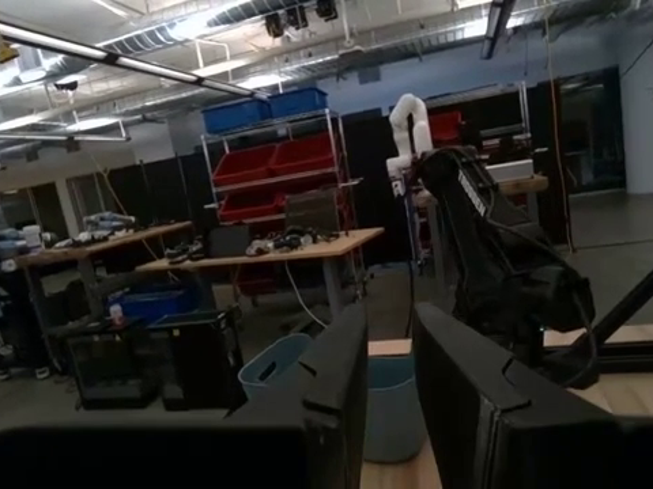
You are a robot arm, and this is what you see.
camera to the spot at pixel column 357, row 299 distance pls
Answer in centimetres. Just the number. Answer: 353.9
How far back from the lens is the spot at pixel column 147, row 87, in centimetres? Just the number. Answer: 492.2
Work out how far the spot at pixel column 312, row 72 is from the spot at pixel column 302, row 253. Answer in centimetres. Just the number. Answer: 287.2
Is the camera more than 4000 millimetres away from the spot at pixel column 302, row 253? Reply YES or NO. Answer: NO
